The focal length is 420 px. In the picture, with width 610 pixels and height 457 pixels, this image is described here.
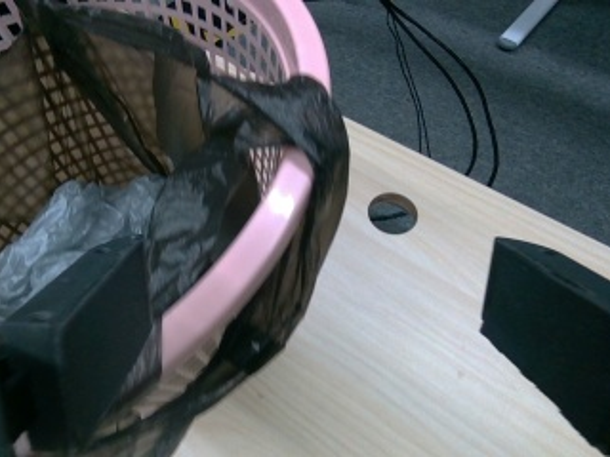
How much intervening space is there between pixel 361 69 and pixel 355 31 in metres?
0.21

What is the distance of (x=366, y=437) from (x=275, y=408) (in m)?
0.07

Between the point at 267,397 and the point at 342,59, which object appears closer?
the point at 267,397

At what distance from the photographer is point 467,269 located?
396 mm

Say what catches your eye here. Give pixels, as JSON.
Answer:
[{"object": "black bin liner", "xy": [305, 143]}]

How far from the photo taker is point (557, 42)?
152.9 cm

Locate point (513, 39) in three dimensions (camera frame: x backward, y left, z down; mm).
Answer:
(-1485, -727, -664)

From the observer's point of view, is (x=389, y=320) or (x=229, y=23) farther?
(x=389, y=320)

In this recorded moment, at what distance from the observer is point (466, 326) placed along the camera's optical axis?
36.9cm

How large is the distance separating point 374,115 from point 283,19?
4.037ft

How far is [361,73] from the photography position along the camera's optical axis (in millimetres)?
1456

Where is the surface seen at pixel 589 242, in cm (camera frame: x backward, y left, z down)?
(-41.1, -27.1, 1.4)

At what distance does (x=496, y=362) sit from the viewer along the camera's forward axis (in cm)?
35.5

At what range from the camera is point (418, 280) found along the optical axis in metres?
0.39

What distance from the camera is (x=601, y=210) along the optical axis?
1.19m

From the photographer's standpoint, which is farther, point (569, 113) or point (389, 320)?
point (569, 113)

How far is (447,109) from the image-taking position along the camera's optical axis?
1.37 meters

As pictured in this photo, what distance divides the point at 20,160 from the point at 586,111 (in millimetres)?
1587
